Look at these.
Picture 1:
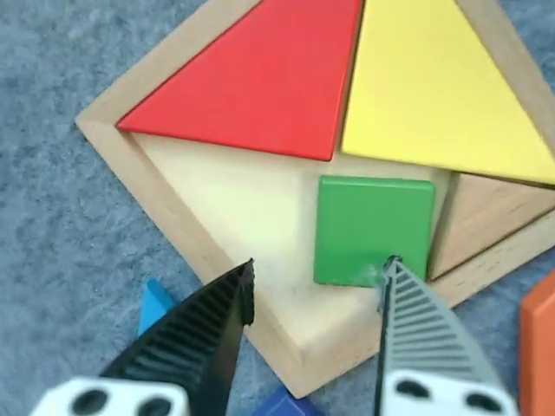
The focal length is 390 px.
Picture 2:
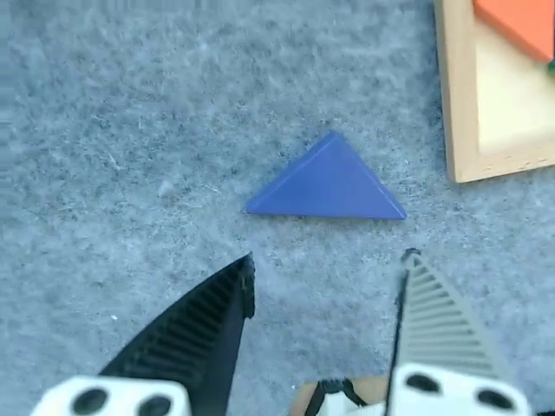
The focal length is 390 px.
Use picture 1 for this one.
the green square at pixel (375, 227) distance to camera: 4.7 inches.
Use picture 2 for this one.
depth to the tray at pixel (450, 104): 5.4 inches.
